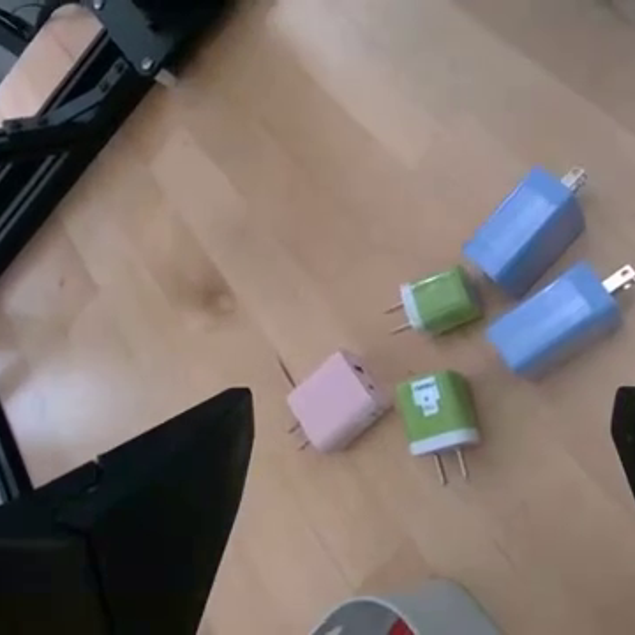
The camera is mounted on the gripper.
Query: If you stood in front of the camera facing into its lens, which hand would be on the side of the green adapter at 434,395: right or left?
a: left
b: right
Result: a
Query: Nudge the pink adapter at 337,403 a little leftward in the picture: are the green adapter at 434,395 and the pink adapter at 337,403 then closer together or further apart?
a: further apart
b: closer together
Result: a
